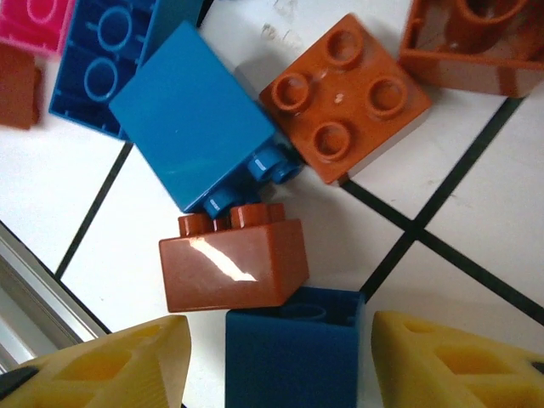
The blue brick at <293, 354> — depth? ~7.6 centimetres
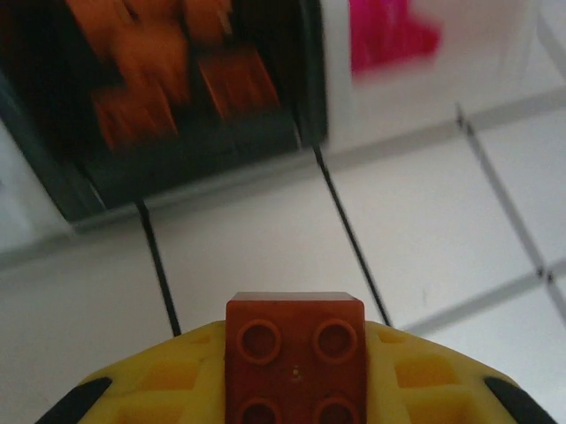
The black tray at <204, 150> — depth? ~15.0 centimetres
